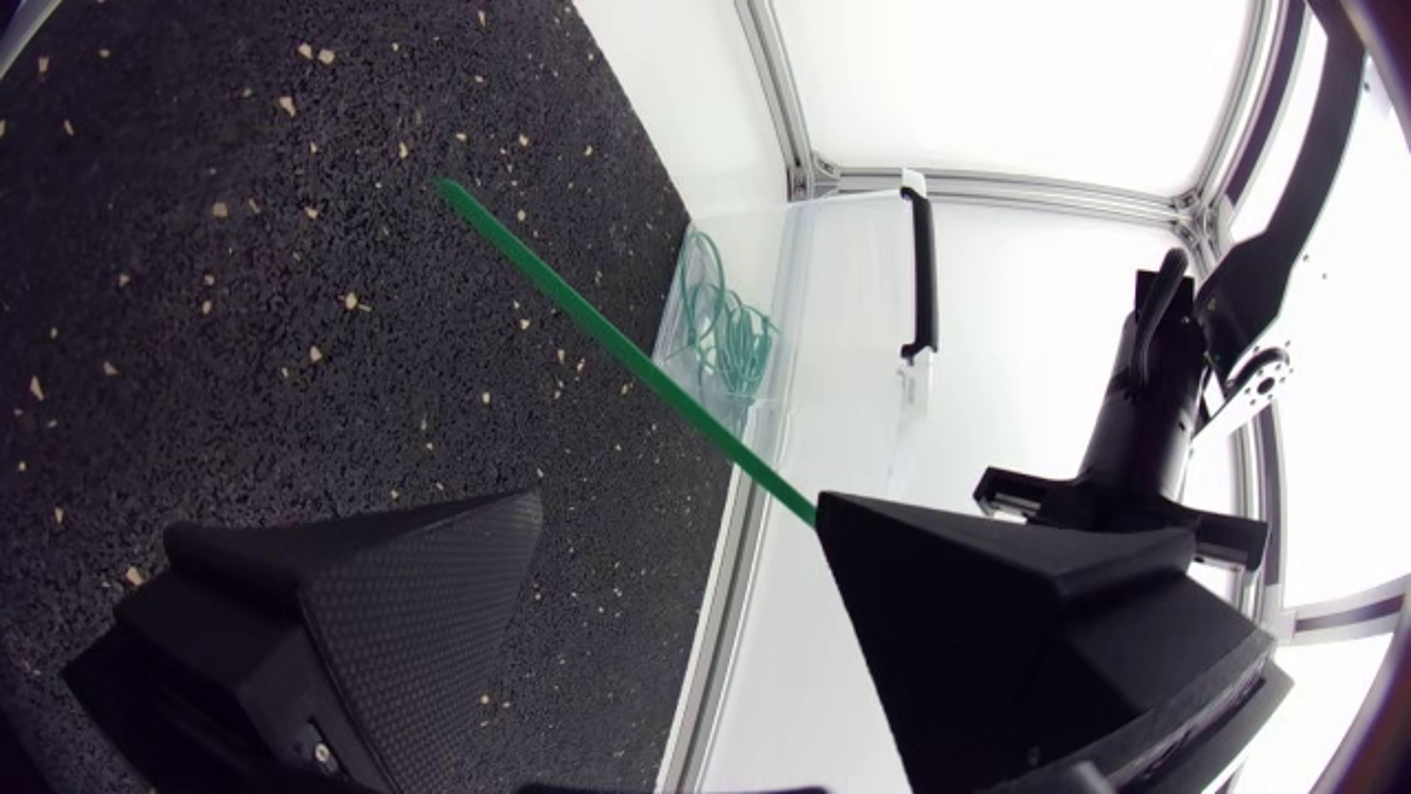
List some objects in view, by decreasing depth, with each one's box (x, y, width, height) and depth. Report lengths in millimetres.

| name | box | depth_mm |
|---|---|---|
| green cable | [666, 232, 112, 167] | 319 |
| clear plastic container | [653, 192, 262, 276] | 311 |

